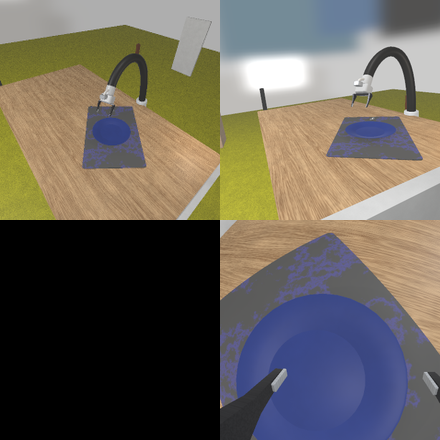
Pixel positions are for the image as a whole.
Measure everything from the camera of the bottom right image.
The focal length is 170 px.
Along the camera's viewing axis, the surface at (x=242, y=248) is 40.7 centimeters out.
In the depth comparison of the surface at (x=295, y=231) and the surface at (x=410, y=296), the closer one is the surface at (x=410, y=296).
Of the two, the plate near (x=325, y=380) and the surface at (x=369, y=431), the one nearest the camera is the surface at (x=369, y=431).
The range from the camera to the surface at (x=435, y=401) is 18.5 centimeters.
